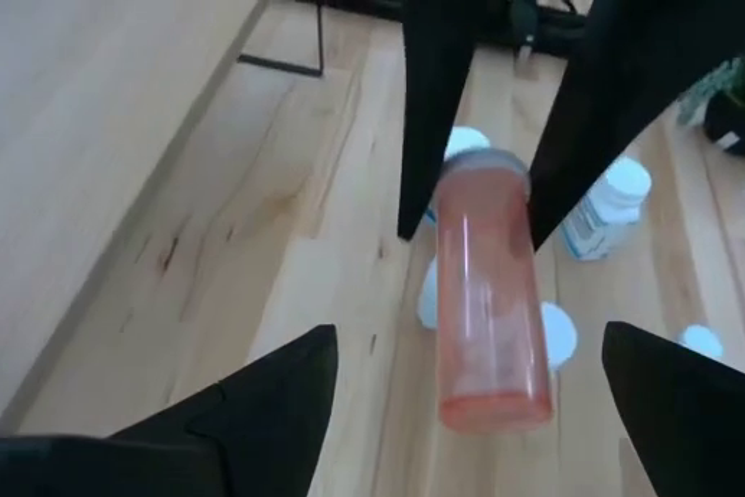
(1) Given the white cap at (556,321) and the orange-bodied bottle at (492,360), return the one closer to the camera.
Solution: The orange-bodied bottle.
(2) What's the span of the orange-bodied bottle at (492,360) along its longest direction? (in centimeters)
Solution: 6.5 cm.
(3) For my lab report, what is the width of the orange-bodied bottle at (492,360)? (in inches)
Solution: 0.9 in.
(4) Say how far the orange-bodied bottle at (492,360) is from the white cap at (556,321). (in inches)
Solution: 7.5 in.
